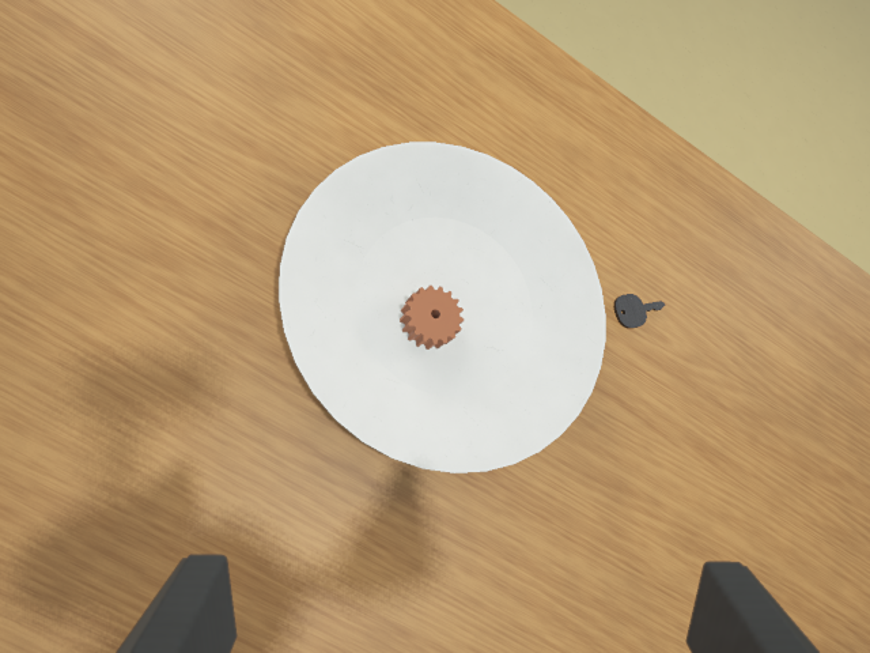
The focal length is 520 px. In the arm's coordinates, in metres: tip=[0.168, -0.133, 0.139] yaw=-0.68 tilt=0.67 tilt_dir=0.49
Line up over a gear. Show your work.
Gear: pixel (431, 317)
Where the gripper would land if lowered vertically: (336, 527)
Gap right in the image ≈ 0.050 m
Gap up in the image ≈ 0.131 m
Image right, in the arm's axes = (cos(yaw), sin(yaw)) = (cos(-0.68), sin(-0.68)) = (0.778, -0.629)
Image up, in the arm's axes = (-sin(yaw), cos(yaw)) = (0.629, 0.778)
Move = gap right × image right + gap up × image up = 0.050 × (0.778, -0.629) + 0.131 × (0.629, 0.778) = (0.121, 0.070) m
Target = tip + move = (0.168, -0.133) + (0.121, 0.070) = (0.289, -0.063) m
Distance to move = √(0.121² + 0.070²) = 0.140 m
Already lined up (within 0.02 m)? 0.140 ≥ 0.02, so no
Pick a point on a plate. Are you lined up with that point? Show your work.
Plate: pixel (485, 263)
Where the gripper would land if lowered vertically: (336, 527)
Gap right in the image ≈ 0.098 m
Gap up in the image ≈ 0.183 m
Image right, in the arm's axes = (cos(yaw), sin(yaw)) = (cos(-0.68), sin(-0.68)) = (0.778, -0.629)
Image up, in the arm's axes = (-sin(yaw), cos(yaw)) = (0.629, 0.778)
Move = gap right × image right + gap up × image up = 0.098 × (0.778, -0.629) + 0.183 × (0.629, 0.778) = (0.191, 0.081) m
Target = tip + move = (0.168, -0.133) + (0.191, 0.081) = (0.359, -0.052) m
Distance to move = √(0.191² + 0.081²) = 0.207 m
Lined up (within 0.02 m)? 0.207 ≥ 0.02, so no
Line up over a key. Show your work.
Key: pixel (634, 310)
Where the gripper would land if lowered vertically: (336, 527)
Gap right in the image ≈ 0.228 m
Gap up in the image ≈ 0.162 m
Image right, in the arm's axes = (cos(yaw), sin(yaw)) = (cos(-0.68), sin(-0.68)) = (0.778, -0.629)
Image up, in the arm's axes = (-sin(yaw), cos(yaw)) = (0.629, 0.778)
Move = gap right × image right + gap up × image up = 0.228 × (0.778, -0.629) + 0.162 × (0.629, 0.778) = (0.279, -0.017) m
Target = tip + move = (0.168, -0.133) + (0.279, -0.017) = (0.447, -0.150) m
Distance to move = √(0.279² + (-0.017)²) = 0.280 m
Already lined up (within 0.02 m)? 0.280 ≥ 0.02, so no
